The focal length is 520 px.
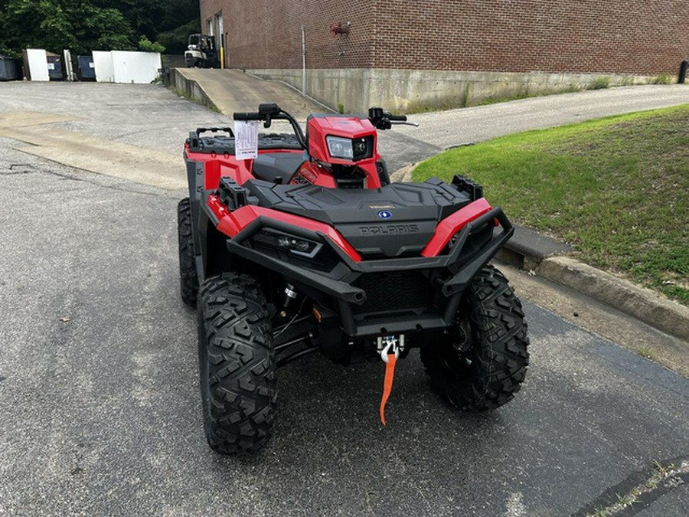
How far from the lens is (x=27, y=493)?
2.09m

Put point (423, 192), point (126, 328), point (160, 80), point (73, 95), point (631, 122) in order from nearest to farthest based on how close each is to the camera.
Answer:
point (423, 192) < point (126, 328) < point (631, 122) < point (73, 95) < point (160, 80)

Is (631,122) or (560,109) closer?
(631,122)

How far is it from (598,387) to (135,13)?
43.6 m

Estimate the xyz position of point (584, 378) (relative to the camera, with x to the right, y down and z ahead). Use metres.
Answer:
(1.42, 0.71, 3.09)

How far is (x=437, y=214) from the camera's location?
91.0 inches

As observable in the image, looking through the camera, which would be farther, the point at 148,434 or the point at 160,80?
the point at 160,80

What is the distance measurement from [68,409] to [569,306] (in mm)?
3430

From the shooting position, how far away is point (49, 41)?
32594 millimetres

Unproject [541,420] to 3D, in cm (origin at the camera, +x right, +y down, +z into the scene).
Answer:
(102, 83, 270)

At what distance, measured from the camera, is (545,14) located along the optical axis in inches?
582

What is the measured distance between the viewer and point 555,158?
21.3ft

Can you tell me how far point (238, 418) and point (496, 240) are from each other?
1.38m

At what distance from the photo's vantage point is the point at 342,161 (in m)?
2.63

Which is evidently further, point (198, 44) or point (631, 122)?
point (198, 44)

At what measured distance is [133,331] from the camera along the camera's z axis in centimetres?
345

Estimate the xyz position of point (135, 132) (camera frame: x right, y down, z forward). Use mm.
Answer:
(-4723, -2849, 11789)

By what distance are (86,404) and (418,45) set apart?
1300 centimetres

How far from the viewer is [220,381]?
83.3 inches

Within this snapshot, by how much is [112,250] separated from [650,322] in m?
4.54

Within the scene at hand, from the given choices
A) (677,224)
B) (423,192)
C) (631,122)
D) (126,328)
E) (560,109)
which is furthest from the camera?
(560,109)

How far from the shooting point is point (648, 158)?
18.7ft

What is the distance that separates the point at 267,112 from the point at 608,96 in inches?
570
